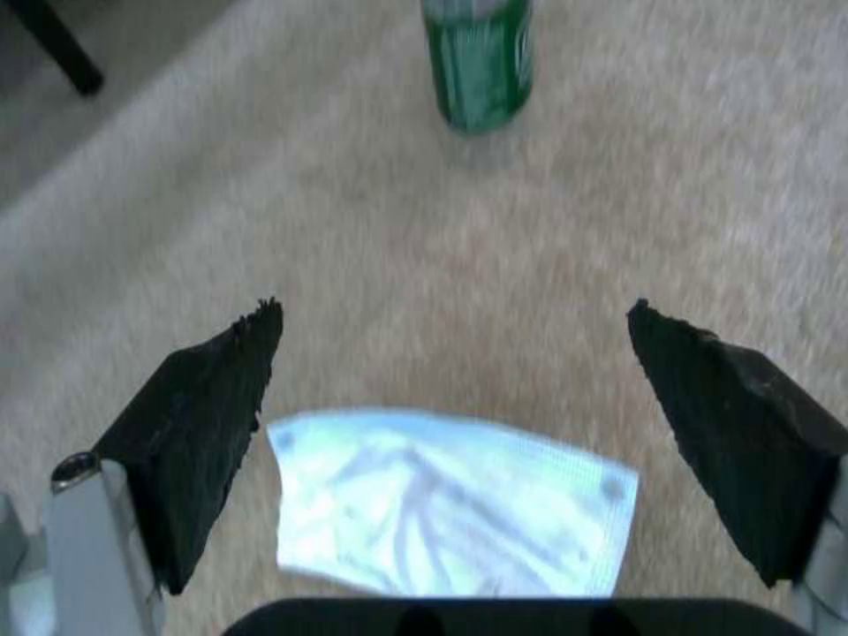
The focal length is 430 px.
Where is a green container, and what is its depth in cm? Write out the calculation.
Pixel: (479, 62)
Edge pixels: (432, 67), (532, 66)
Span in the image = sqrt((532 - 432)**2 + (67 - 66)**2) = 100 px
True span ~ 5.7 cm
Distance from the camera = focal length * true span / span in the image = 430 * 5.7 / 100 = 24.5 cm
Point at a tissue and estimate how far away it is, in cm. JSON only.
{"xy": [450, 503], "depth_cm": 19.7}
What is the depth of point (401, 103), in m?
0.313
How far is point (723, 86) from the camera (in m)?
0.263
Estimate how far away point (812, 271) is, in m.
0.209
